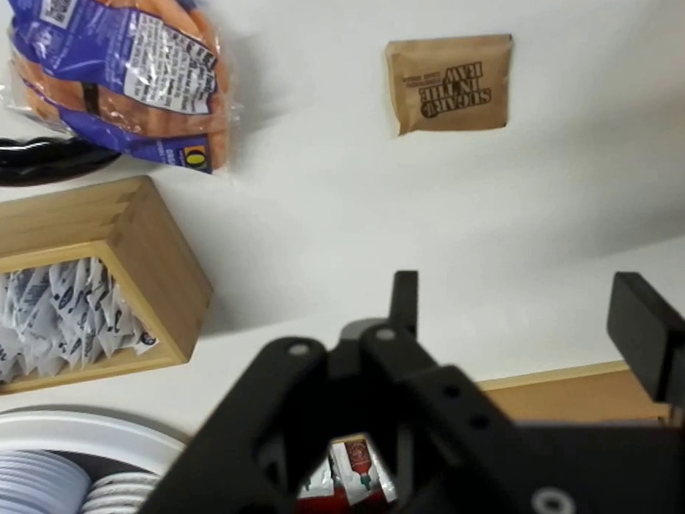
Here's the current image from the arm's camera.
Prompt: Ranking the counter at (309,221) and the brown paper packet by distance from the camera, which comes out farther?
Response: The farther one is the counter.

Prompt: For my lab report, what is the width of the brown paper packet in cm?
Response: About 6.4 centimeters across.

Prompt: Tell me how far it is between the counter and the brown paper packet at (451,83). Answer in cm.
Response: Roughly 12.4 centimeters.

